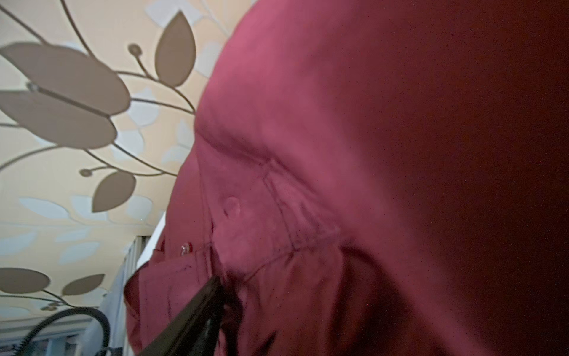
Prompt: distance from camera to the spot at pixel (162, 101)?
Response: 36 cm.

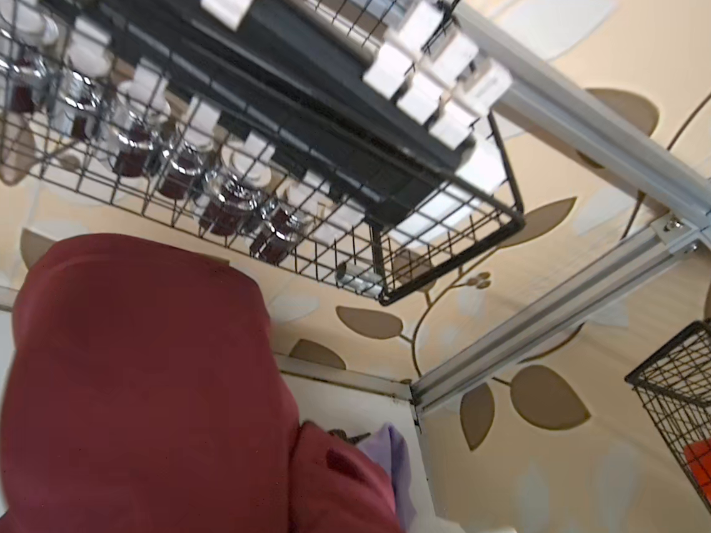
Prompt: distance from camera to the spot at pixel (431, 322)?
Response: 59 cm.

